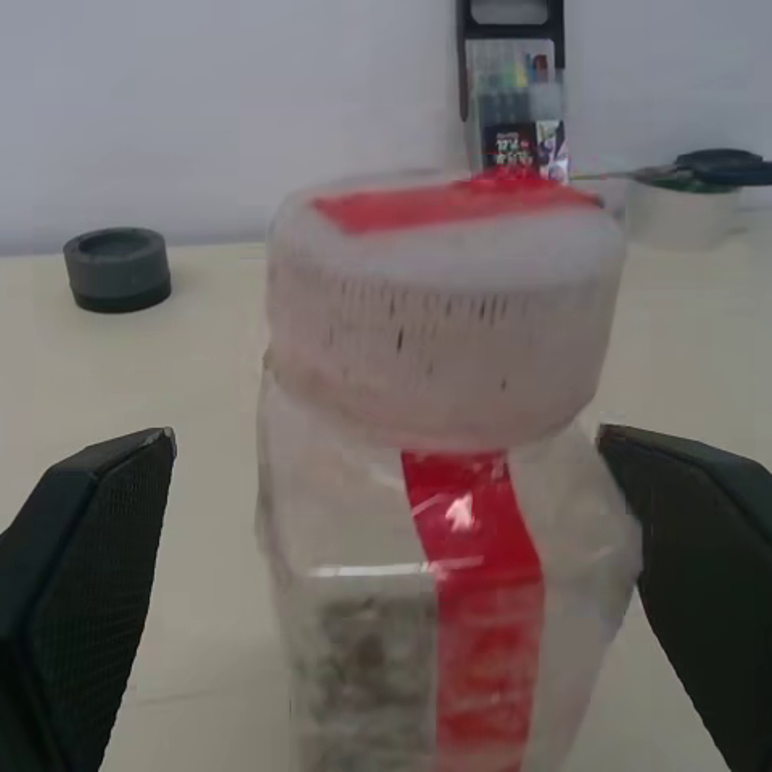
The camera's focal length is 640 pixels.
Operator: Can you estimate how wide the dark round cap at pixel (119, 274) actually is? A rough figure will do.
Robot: 60 mm
